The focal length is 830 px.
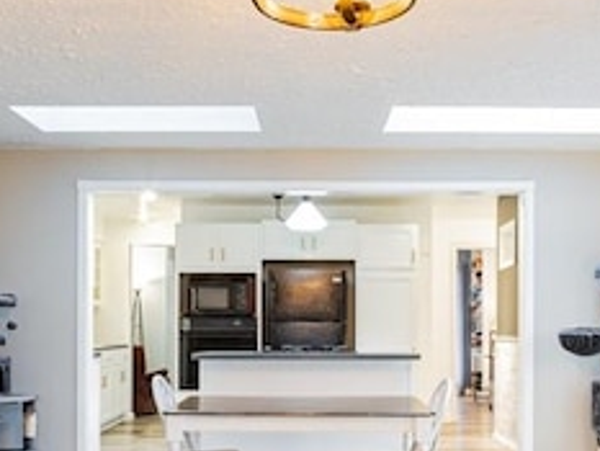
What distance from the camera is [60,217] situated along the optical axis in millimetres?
5797

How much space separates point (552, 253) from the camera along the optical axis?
18.3 ft

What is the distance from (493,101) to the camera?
14.8 ft

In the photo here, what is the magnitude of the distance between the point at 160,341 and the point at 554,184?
6.22 meters

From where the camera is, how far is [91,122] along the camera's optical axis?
529cm

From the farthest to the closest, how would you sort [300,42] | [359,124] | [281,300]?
1. [281,300]
2. [359,124]
3. [300,42]

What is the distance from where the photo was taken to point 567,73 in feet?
13.1

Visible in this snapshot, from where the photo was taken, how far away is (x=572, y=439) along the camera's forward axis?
214 inches

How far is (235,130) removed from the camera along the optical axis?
5.26m

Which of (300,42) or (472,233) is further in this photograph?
(472,233)

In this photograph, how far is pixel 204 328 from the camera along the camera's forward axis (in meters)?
8.40

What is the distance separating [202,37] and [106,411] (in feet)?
19.8

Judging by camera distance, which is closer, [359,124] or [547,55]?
[547,55]

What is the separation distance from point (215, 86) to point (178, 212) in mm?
5439

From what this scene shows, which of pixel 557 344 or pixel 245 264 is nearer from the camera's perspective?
pixel 557 344

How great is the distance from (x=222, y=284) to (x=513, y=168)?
12.2 feet

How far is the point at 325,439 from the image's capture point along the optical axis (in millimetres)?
5773

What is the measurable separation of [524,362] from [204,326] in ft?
12.4

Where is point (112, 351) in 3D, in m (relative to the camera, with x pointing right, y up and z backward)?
(-2.05, -1.41, -9.14)

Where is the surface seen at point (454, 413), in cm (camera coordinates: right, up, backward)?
(188, -228, -977)

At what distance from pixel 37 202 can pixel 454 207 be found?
180 inches

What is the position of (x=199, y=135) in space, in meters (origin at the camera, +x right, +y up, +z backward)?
(-0.62, 0.54, -5.38)

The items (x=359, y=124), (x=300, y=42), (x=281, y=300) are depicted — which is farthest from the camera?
(x=281, y=300)
